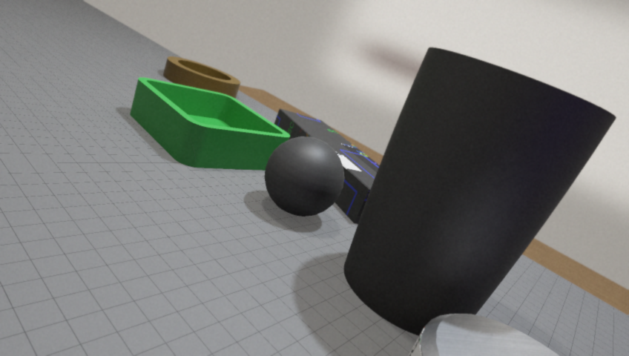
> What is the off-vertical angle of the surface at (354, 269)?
6°
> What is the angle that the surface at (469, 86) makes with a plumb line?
1°
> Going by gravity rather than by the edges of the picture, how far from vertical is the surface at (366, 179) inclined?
90°
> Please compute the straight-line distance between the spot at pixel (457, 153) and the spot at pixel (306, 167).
11 centimetres
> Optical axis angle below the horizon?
18°
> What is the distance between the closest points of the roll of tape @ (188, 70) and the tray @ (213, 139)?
12 centimetres
